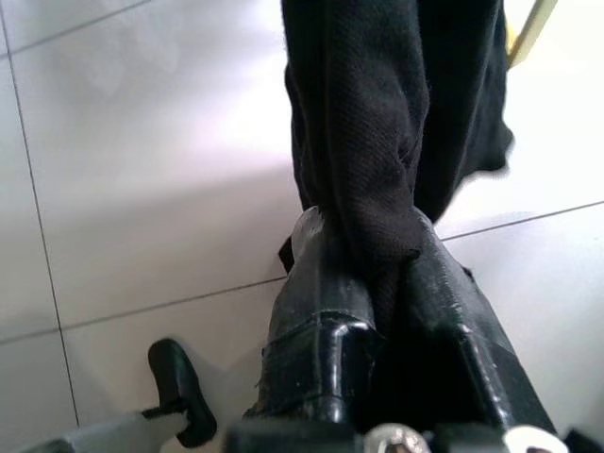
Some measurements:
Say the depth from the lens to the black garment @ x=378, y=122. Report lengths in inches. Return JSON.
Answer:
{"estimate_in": 2.4}
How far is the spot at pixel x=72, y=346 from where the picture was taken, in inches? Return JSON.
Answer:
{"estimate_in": 25.0}
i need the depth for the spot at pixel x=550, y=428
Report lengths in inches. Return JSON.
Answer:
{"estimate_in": 2.4}
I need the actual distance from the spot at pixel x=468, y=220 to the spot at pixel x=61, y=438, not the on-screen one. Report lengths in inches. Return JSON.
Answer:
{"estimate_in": 23.0}
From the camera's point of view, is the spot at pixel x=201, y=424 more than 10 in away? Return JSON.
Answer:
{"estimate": true}
